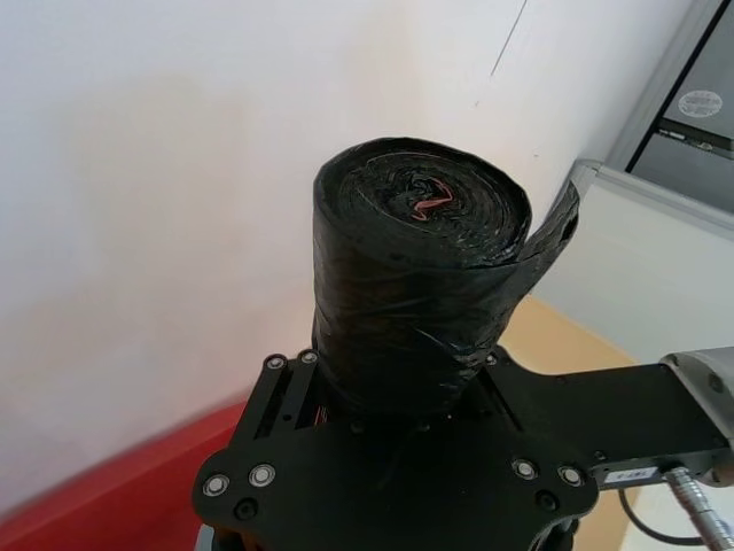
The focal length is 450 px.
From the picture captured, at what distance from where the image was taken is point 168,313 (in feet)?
0.745

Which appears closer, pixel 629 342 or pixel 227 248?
pixel 227 248

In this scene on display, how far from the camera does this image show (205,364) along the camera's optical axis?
0.269 m

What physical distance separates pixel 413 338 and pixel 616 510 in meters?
0.346

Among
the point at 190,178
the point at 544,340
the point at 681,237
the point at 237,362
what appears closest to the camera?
the point at 190,178

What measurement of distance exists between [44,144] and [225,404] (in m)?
0.205

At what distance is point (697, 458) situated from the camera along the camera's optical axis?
0.582ft

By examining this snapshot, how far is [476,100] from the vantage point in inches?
15.11

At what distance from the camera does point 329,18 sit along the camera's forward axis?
0.219 metres

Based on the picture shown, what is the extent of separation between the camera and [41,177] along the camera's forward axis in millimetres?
153

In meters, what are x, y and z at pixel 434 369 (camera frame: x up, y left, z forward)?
(-0.023, -0.017, 0.111)

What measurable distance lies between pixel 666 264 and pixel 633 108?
1.237 ft

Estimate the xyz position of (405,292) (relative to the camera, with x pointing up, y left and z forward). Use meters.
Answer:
(-0.003, -0.008, 0.093)

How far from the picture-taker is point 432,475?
105 millimetres

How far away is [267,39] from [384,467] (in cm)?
18.1

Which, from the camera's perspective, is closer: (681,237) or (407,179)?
(407,179)

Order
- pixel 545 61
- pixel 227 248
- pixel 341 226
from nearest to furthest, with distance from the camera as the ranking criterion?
pixel 341 226
pixel 227 248
pixel 545 61

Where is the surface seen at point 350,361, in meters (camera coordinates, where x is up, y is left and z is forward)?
(-0.021, 0.004, 0.115)

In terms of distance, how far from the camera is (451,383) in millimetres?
118

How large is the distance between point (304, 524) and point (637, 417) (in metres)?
0.152

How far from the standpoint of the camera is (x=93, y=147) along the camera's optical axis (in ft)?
0.530

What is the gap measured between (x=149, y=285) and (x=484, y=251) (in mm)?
172

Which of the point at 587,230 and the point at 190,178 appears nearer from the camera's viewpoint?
the point at 190,178
